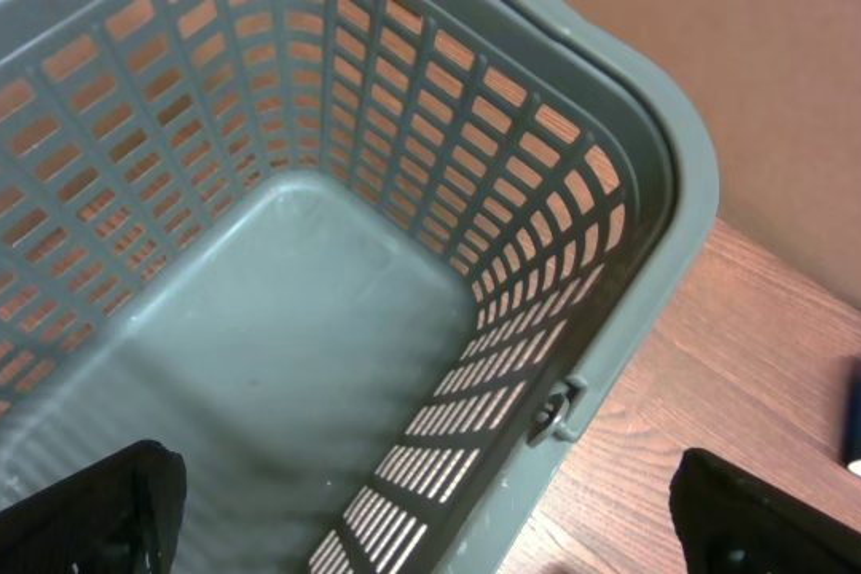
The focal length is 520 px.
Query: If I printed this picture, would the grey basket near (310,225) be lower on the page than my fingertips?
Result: no
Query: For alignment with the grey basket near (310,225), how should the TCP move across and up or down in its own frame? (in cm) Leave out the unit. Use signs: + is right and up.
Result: (-10.2, -8.3)
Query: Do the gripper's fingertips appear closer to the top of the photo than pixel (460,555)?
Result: yes
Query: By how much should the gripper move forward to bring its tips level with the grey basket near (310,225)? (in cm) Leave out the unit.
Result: 37.5
